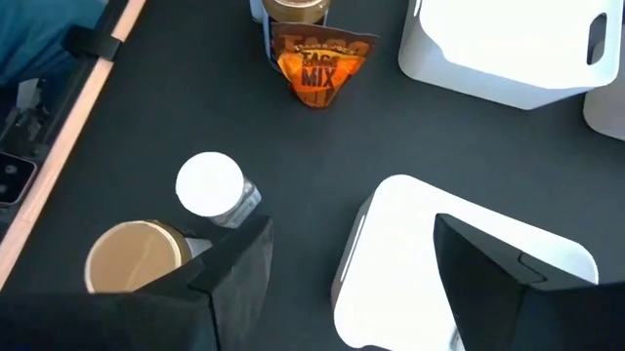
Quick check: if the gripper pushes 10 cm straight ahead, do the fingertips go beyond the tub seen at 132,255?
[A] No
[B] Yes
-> B
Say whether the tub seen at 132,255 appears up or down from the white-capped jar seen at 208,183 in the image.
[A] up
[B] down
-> B
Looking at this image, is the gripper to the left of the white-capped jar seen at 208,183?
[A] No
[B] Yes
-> A
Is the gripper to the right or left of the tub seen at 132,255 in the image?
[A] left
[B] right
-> B
